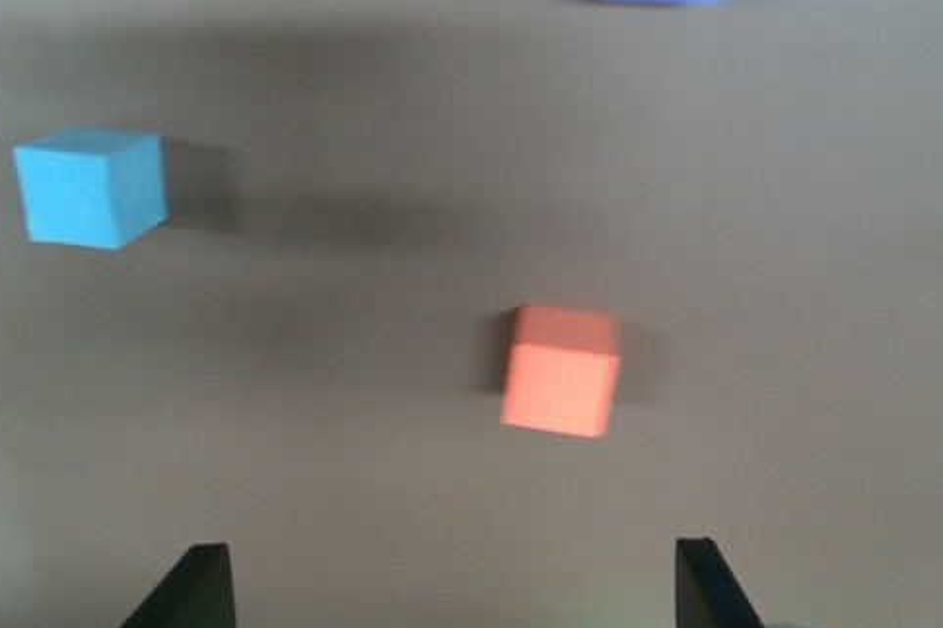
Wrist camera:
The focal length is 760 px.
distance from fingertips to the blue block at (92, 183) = 15 in
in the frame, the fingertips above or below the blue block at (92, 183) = below
